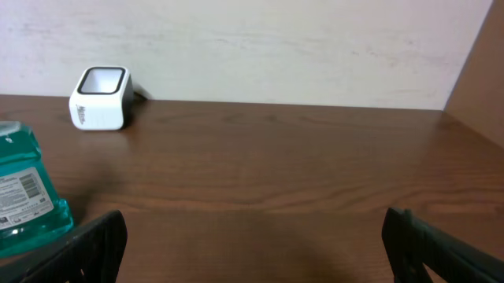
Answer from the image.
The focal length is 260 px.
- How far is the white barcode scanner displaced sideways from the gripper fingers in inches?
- 10.3 inches left
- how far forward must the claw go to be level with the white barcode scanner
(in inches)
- 14.0 inches
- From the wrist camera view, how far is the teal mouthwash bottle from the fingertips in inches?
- 10.1 inches
